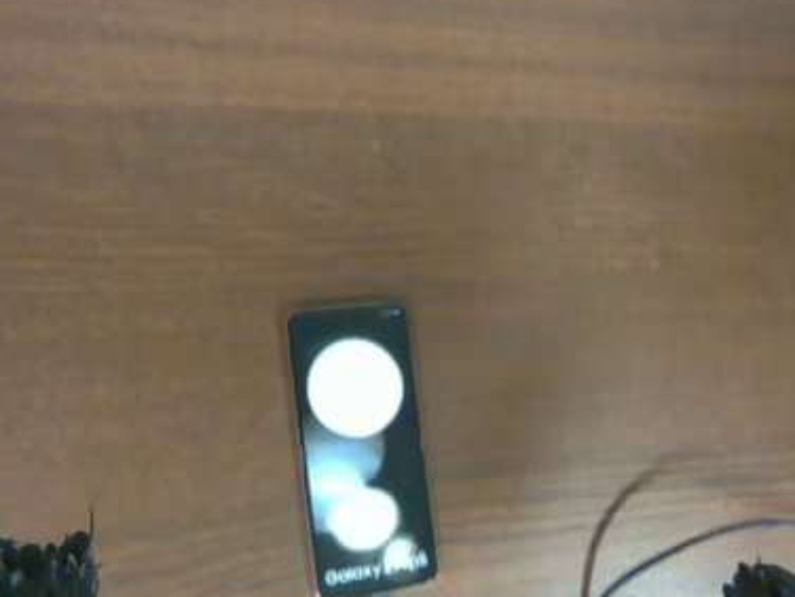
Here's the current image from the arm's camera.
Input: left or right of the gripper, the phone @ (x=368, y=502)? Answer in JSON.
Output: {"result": "left"}
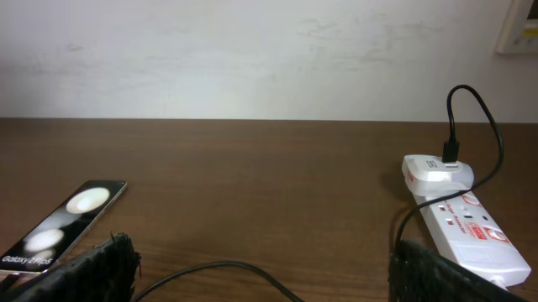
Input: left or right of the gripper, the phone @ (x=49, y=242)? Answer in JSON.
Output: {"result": "left"}
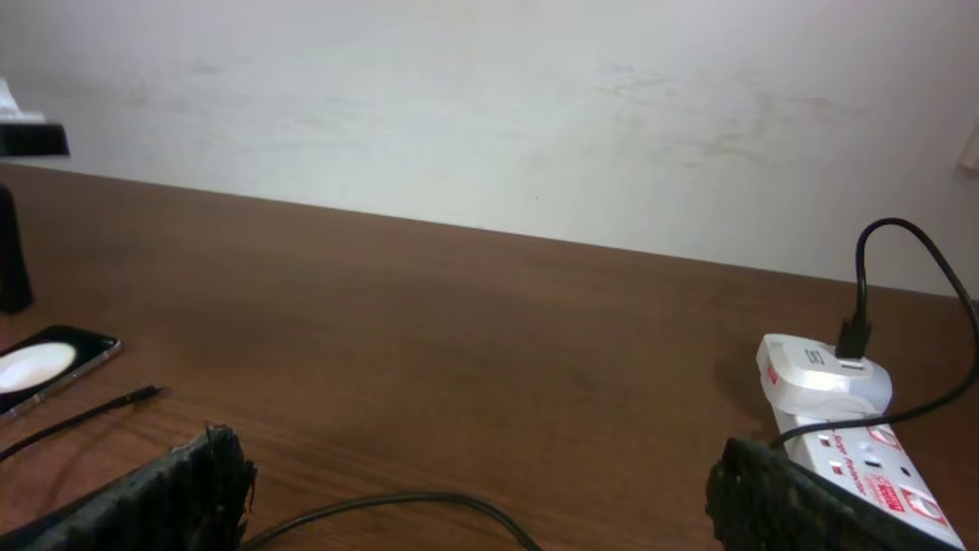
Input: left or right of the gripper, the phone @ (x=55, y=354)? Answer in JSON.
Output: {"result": "left"}
